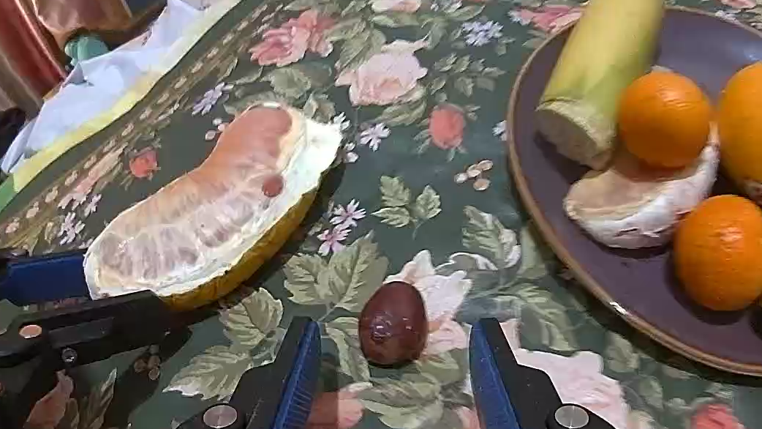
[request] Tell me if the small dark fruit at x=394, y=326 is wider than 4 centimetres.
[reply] No.
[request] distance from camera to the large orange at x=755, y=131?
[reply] About 11.6 centimetres.
